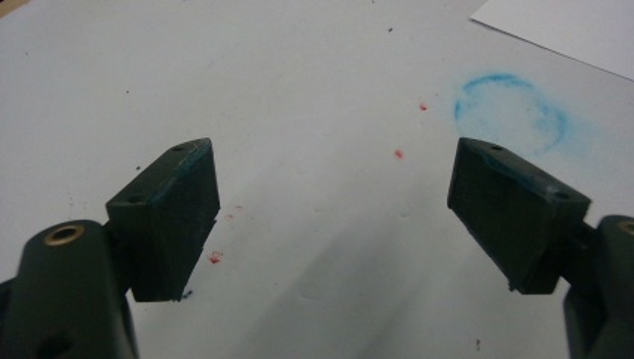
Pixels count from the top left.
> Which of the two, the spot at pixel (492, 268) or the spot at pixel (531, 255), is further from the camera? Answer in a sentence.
From the camera's viewpoint, the farther of the spot at pixel (492, 268) and the spot at pixel (531, 255) is the spot at pixel (492, 268).
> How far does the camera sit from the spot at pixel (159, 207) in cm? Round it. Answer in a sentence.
In camera coordinates, the spot at pixel (159, 207) has a depth of 7 centimetres.
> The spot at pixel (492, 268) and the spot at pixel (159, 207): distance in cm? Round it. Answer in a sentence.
The distance separating the spot at pixel (492, 268) and the spot at pixel (159, 207) is roughly 11 centimetres.
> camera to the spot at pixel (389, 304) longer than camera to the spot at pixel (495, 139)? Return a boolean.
false
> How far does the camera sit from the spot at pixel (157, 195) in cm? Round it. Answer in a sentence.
The spot at pixel (157, 195) appears at a camera distance of 7 centimetres.
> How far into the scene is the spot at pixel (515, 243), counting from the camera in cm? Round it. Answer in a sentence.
The picture puts the spot at pixel (515, 243) at a depth of 8 centimetres.
